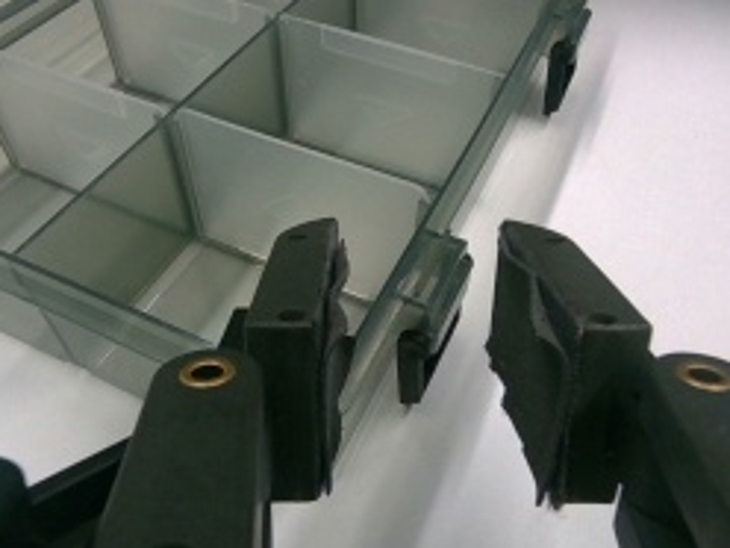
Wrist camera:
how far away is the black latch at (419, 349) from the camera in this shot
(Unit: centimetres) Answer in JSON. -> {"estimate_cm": 12.5}
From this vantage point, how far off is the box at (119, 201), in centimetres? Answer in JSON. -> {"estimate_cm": 13.9}
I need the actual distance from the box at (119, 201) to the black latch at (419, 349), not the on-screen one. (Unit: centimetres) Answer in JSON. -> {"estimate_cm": 7.2}
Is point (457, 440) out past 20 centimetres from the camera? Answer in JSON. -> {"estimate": false}
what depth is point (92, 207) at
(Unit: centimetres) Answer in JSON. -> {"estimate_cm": 13.2}
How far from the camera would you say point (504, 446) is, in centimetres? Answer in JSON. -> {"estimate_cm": 13.8}
